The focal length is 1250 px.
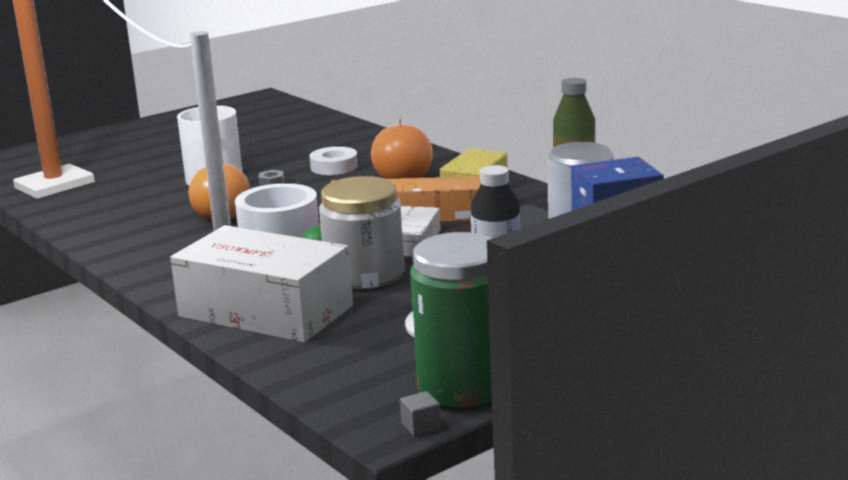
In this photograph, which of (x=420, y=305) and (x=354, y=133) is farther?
(x=354, y=133)

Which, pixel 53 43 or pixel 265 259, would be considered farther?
pixel 53 43

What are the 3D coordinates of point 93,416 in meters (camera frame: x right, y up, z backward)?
(-0.727, -0.388, -2.750)

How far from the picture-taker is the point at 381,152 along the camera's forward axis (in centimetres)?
163.4

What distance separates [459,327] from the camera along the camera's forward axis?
1066mm

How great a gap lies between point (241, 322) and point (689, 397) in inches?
20.08

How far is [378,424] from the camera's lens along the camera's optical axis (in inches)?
42.81

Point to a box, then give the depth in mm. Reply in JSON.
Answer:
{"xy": [263, 282], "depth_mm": 1238}

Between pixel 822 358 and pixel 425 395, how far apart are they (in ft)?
1.096

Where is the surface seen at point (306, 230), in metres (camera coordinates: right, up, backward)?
(-0.139, 0.011, -1.482)

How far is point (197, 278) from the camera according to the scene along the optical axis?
128.0 cm

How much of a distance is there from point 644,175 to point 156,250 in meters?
0.594

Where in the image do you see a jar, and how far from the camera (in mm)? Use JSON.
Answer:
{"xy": [365, 228], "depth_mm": 1317}

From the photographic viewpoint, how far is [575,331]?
84.0 cm

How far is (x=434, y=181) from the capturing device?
60.79 inches

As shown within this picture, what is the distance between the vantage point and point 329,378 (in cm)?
117.0

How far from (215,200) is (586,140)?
1.469ft

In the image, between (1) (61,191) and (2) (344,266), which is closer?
(2) (344,266)

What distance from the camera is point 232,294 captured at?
4.148ft
